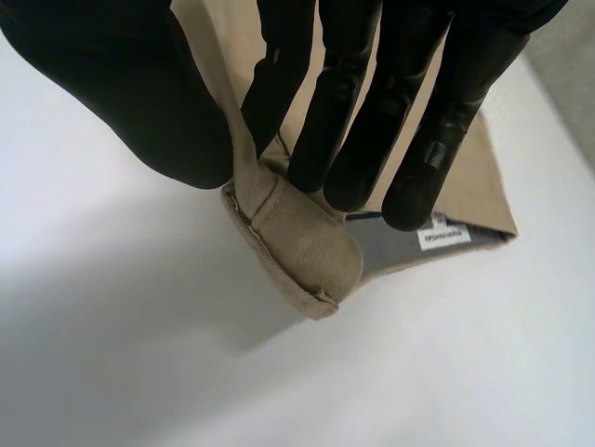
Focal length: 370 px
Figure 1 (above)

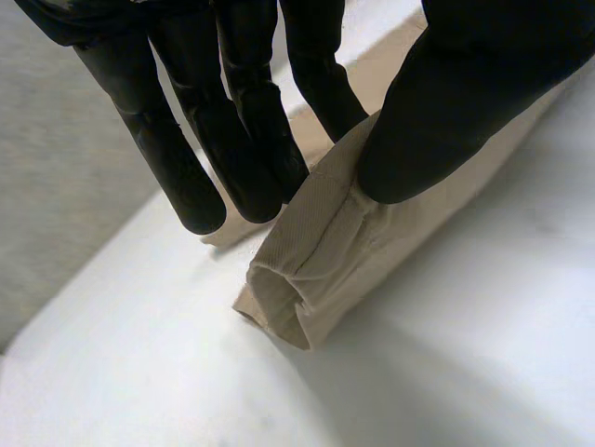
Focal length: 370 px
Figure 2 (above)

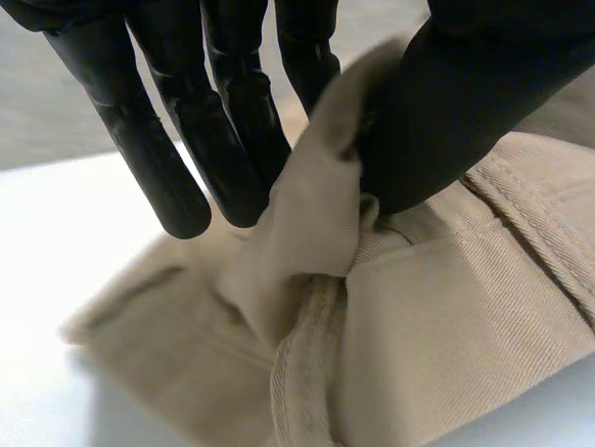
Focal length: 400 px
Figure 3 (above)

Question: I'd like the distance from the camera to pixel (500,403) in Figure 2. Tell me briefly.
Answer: 19.2 centimetres, roughly.

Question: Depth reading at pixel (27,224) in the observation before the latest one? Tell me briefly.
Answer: Approximately 64.2 centimetres.

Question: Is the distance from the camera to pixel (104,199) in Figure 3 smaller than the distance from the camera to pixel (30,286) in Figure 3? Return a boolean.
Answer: false

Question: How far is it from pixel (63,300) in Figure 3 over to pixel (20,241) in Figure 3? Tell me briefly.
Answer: approx 10.9 centimetres

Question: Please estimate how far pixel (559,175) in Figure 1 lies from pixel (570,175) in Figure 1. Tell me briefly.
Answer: About 2.6 centimetres, straight-line.

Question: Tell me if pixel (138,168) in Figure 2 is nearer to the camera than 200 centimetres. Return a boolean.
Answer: true

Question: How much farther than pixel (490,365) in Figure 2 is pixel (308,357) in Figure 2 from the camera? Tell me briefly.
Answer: About 6.9 centimetres.

